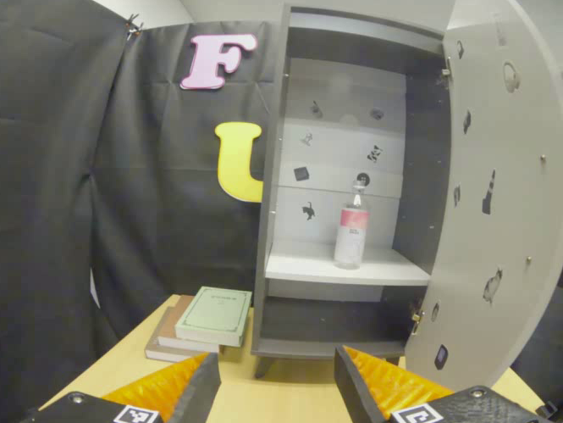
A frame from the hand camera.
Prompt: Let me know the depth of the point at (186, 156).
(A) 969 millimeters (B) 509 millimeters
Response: (A)

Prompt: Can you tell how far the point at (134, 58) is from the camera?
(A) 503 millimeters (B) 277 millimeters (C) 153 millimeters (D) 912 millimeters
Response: (D)

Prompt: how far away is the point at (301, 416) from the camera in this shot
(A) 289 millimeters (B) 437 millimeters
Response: (B)

